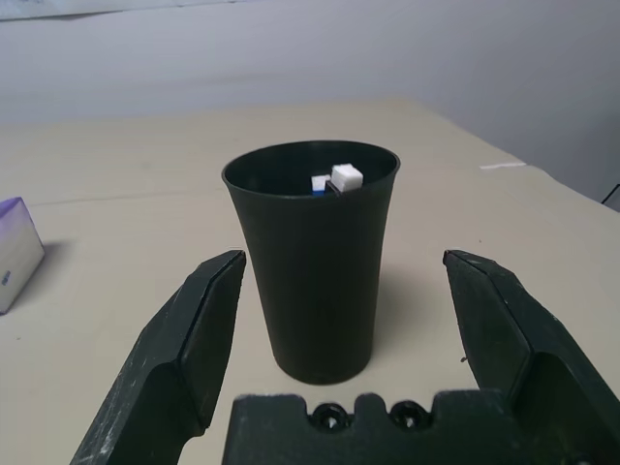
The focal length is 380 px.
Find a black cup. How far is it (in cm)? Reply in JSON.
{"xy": [315, 246], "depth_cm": 16.2}
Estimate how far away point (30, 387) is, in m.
0.220
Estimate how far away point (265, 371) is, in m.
0.221
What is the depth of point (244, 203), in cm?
16.0
